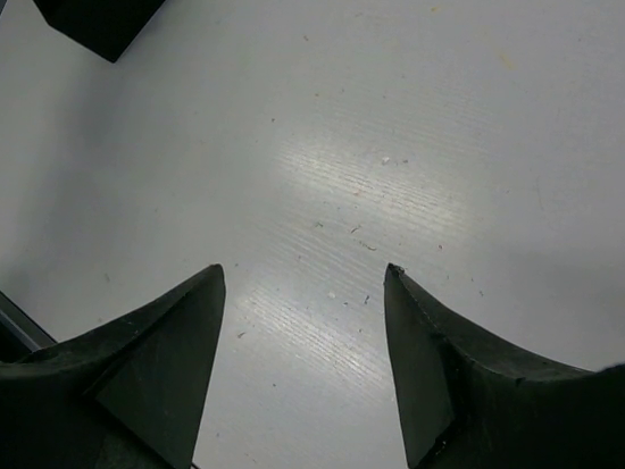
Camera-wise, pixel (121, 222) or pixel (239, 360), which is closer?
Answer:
Pixel (239, 360)
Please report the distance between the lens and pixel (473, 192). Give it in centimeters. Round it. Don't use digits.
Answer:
Thirty centimetres
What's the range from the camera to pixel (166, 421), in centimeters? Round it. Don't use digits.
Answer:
Ten centimetres
